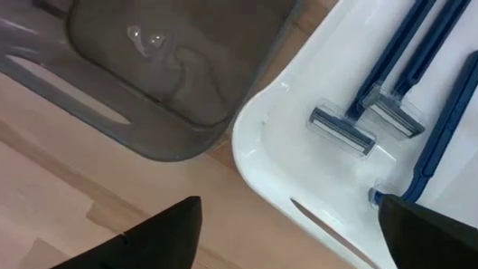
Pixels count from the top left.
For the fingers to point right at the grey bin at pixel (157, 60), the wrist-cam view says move up.
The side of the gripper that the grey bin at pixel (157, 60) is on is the left.
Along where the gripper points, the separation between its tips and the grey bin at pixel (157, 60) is 10 centimetres.
